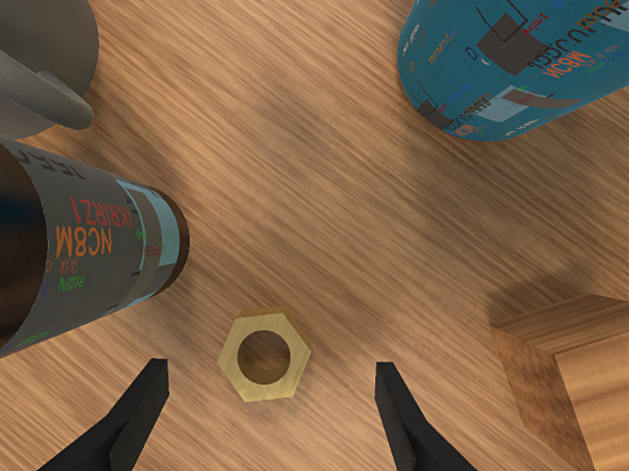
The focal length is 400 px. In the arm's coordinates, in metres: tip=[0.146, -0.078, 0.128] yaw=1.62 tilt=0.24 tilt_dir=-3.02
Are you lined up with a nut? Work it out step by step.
Nut: at (255, 376)
Where the gripper would land: (279, 339)
Error right in the image ≈ -0.010 m
Error up in the image ≈ -0.012 m
Image right, in the arm's axes = (cos(yaw), sin(yaw)) = (cos(1.62), sin(1.62)) = (-0.049, 0.999)
Image up, in the arm's axes = (-sin(yaw), cos(yaw)) = (-0.999, -0.049)
Move = error right · image right + error up · image up = -0.010 · (-0.049, 0.999) + (-0.012) · (-0.999, -0.049) = (0.012, -0.009) m
New position = tip + move = (0.146, -0.078) + (0.012, -0.009) = (0.158, -0.087) m
Length of the move = √(0.012² + (-0.009)²) = 0.015 m
Lined up (within 0.02 m)? 0.015 < 0.02, so yes
